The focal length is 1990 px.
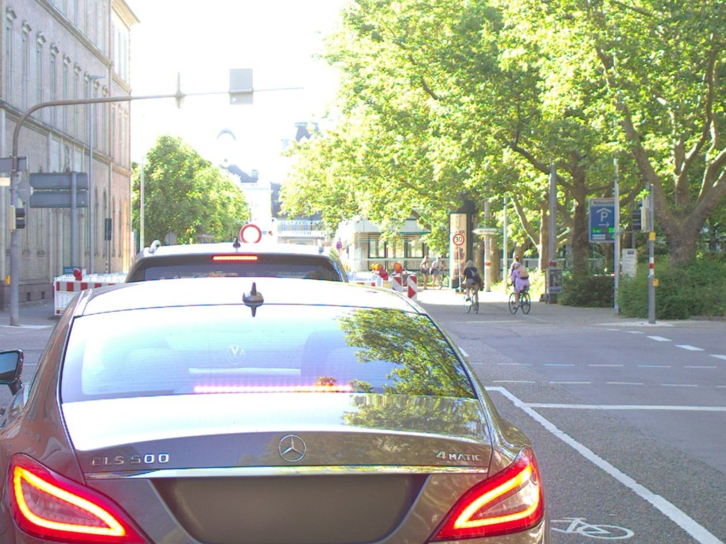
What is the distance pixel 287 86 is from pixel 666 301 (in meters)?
11.9

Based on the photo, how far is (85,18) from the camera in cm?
7075

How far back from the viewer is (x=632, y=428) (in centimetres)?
1848

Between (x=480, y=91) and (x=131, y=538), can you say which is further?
(x=480, y=91)

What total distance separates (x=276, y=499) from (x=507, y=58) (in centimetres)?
6032

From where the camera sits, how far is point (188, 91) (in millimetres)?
47782

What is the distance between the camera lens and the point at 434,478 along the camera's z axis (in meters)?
5.72

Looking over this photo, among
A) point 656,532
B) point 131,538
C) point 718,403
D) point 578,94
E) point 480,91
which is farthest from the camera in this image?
point 480,91

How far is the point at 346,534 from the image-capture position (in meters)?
5.79

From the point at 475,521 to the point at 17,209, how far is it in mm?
51821

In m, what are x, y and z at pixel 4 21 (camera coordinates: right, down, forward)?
(-10.13, -7.07, 56.08)

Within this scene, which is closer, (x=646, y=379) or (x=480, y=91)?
(x=646, y=379)

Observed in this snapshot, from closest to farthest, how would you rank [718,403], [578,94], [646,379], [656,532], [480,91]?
[656,532] < [718,403] < [646,379] < [578,94] < [480,91]

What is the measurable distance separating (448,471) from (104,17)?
244 ft

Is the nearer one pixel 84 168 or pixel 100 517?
pixel 100 517

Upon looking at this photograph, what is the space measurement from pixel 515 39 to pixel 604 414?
3774 cm

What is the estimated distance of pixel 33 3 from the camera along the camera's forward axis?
5949 cm

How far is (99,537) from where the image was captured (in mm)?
5701

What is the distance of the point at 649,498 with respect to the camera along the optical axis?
12817mm

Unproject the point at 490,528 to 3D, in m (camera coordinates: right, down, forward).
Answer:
(0.37, 0.75, 5.82)

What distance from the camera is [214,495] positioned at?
225 inches

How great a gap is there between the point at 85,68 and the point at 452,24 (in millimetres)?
13540

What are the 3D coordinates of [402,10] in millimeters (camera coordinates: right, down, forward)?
(1402, -9295, 71166)
